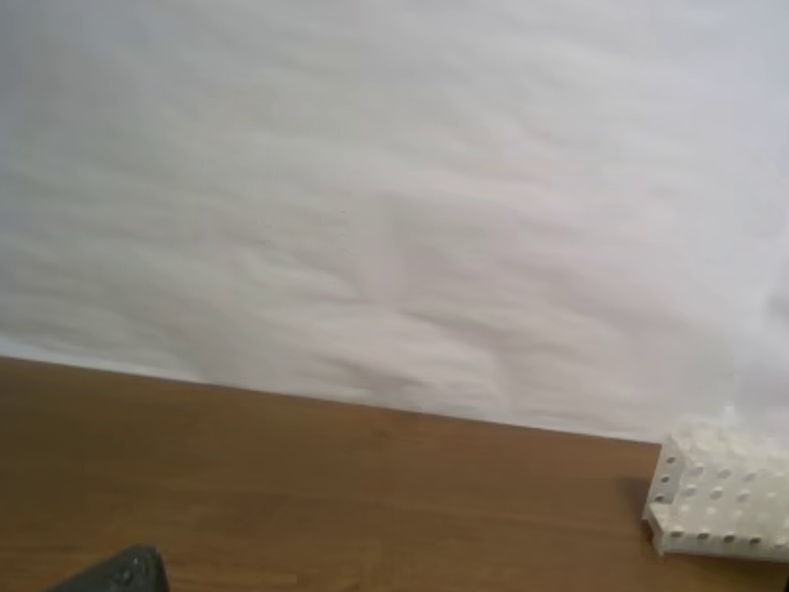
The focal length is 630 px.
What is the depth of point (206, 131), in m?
0.565
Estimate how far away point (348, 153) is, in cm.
56.9
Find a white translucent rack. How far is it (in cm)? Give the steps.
Position in the image: (760, 497)
Opposite edges: (766, 560), (782, 438)
Size in the image = √((782 - 766)² + (560 - 438)²) = 123 px
True size ≈ 10.0 cm
Distance = focal length × true size / size in the image = 630 × 10.0 / 123 = 51.2 cm
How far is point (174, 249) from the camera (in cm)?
60.9
